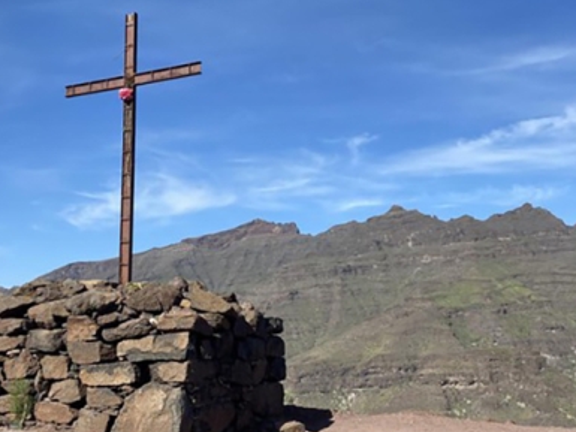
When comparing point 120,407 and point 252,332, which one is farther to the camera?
point 252,332

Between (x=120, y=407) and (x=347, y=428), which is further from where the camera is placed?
(x=347, y=428)

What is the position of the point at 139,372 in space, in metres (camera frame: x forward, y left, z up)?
(12.01, 2.50, -2.65)

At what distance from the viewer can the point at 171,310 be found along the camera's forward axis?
12.7m

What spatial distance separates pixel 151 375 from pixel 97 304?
66.5 inches

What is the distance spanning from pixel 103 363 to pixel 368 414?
6.61 m

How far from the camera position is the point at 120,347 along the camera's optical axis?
40.0 ft

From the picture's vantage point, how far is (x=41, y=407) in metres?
12.5

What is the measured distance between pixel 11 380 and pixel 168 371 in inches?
134

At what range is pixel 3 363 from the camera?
43.8ft

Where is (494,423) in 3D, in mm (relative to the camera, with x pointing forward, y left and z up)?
(14872, -4163, -4213)

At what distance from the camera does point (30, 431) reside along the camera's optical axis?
1209 centimetres

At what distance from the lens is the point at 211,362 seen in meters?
12.7

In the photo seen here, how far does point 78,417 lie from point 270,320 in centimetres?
551

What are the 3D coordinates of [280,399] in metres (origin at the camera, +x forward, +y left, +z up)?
(15.47, 0.17, -3.95)

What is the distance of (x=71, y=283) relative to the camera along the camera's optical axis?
1394cm

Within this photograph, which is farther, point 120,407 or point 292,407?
point 292,407

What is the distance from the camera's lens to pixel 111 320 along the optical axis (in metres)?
12.4

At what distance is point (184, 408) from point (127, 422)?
961mm

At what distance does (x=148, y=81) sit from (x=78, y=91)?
5.76ft

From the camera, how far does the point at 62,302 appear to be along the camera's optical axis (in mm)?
13081
